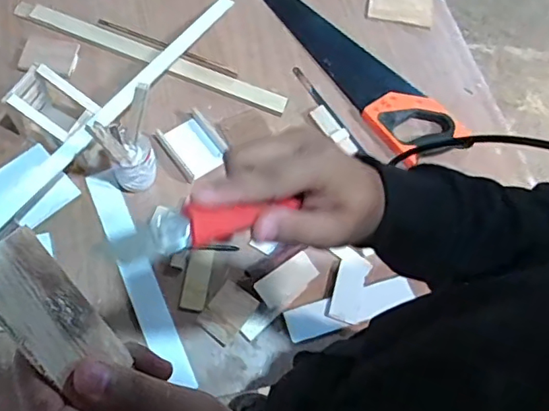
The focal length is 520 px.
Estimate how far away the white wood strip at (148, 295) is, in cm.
73.9
